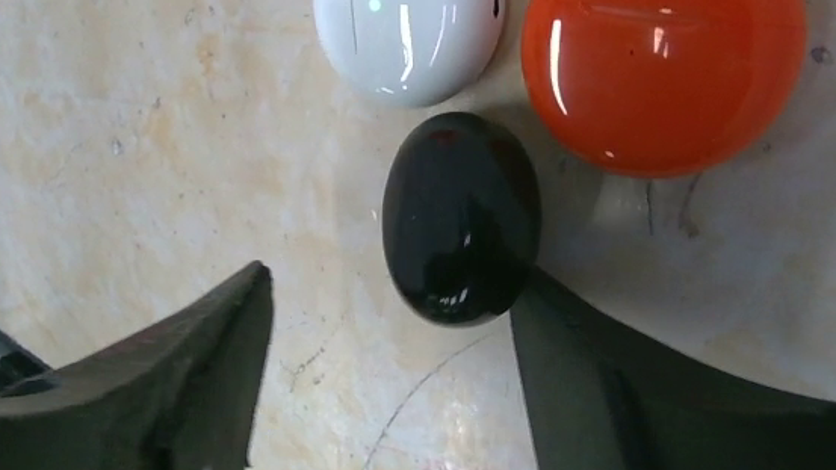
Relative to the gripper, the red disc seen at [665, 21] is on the right.
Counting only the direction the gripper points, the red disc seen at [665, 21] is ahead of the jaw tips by 0.5 cm.
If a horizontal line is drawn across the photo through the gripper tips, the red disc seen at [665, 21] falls above it.
